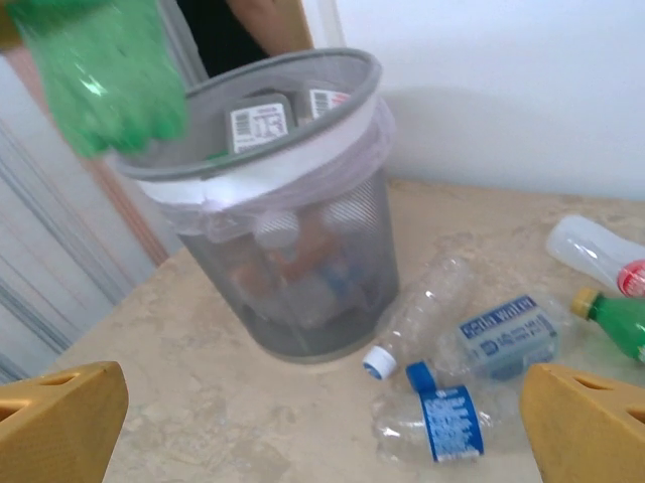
State whether the small green bottle seen at 620,322 appears left or right of the gripper.
Answer:
right
Is the red cap seen at 595,253 less than 30 centimetres from the gripper's fingertips? Return a boolean.
Answer:
false
Determine how far the end effector tips are from the bin seen at 293,215. Report lengths in centimetres. Round it. Say it as you would aloud.
Answer:
twenty-four centimetres
